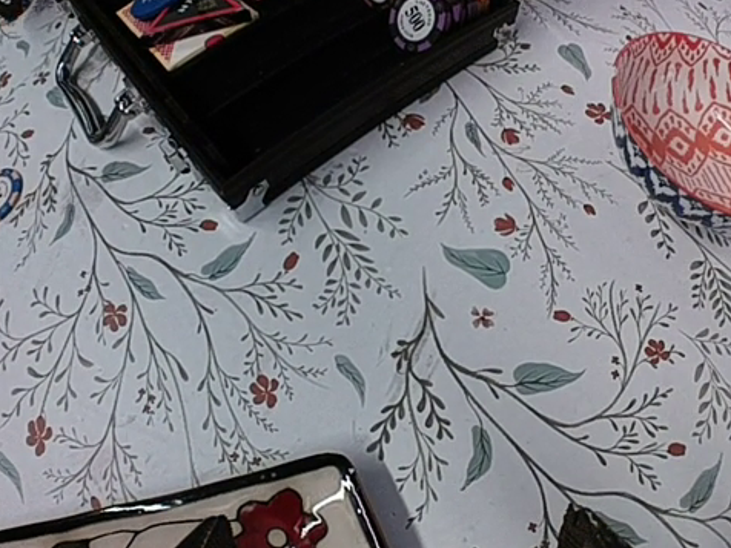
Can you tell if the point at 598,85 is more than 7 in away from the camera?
yes

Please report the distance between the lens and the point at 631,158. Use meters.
0.211 m

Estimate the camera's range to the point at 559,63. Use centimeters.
29.1 cm

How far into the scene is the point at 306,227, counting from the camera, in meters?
0.254 m

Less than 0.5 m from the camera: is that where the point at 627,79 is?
yes

